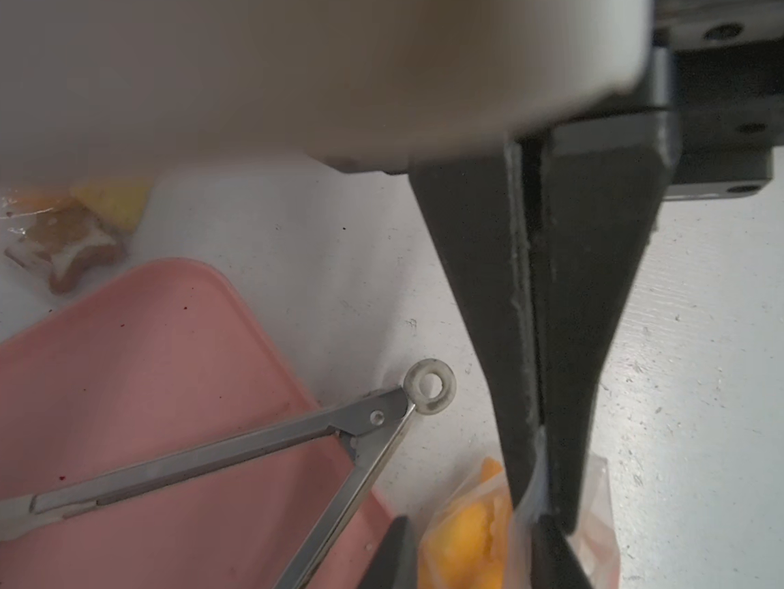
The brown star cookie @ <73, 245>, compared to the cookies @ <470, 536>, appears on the left side in the image.
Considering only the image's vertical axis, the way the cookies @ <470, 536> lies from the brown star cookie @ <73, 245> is down.
